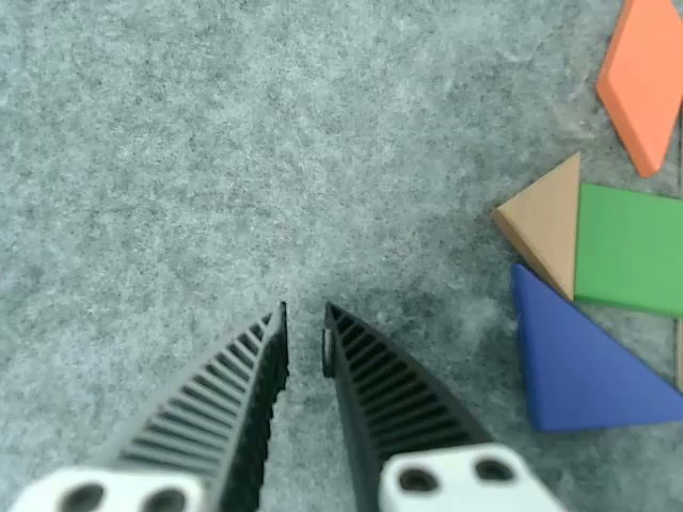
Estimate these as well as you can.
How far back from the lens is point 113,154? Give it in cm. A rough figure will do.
17 cm

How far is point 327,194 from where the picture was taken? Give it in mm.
160 mm

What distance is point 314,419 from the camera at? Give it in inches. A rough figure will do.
6 in

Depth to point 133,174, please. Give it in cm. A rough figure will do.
16 cm

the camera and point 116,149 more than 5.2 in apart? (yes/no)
Yes

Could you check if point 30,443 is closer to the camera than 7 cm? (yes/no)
No

